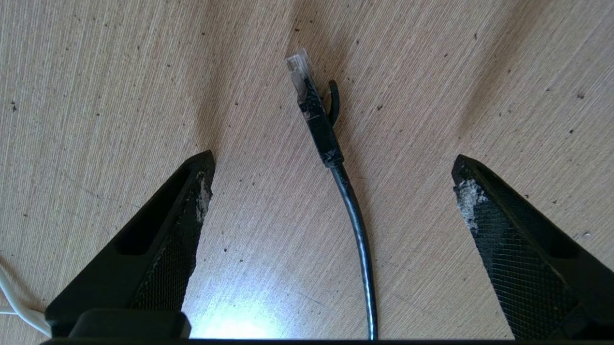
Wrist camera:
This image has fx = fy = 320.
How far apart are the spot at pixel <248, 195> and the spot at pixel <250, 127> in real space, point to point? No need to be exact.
1 inch.
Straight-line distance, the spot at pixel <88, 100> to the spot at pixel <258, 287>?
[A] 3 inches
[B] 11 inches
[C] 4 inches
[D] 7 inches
C
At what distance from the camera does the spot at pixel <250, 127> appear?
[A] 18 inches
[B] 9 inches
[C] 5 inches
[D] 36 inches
C
